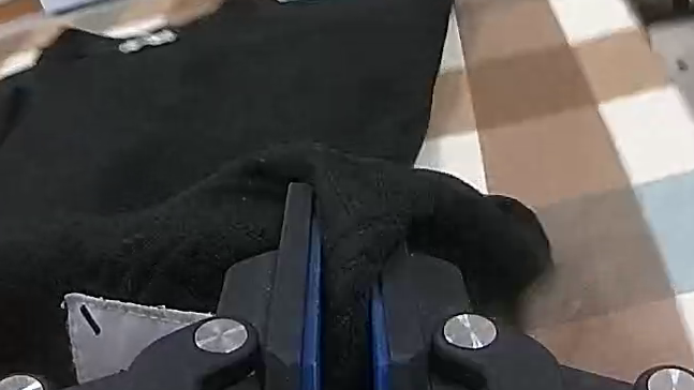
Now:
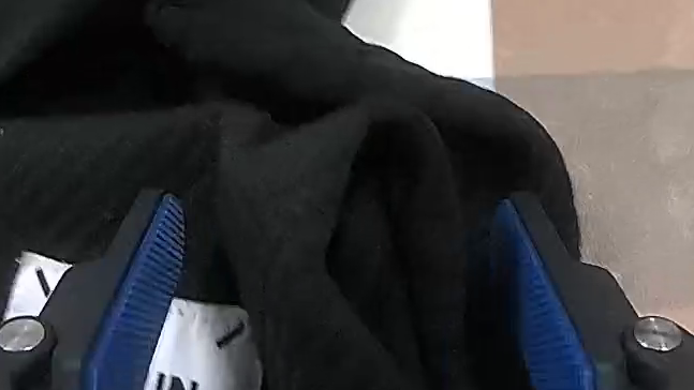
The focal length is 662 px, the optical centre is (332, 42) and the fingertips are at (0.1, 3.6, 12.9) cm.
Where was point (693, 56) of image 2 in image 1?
[612, 182]
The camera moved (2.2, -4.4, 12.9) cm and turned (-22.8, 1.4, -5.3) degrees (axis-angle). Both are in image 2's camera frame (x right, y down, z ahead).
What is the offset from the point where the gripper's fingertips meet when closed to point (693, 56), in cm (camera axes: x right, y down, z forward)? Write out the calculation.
In image 1: (612, 182)
Lens distortion: too large to triangulate
Estimated depth ≈ 17.4 cm
Right of the camera ≈ 10.6 cm
Down from the camera ≈ 0.4 cm
Offset = (right, down, depth) − fingertips = (10.6, 0.4, 17.4) − (0.1, 3.6, 12.9) = (10.5, -3.2, 4.5) cm
If I closed now, would that point be between the fingertips? no
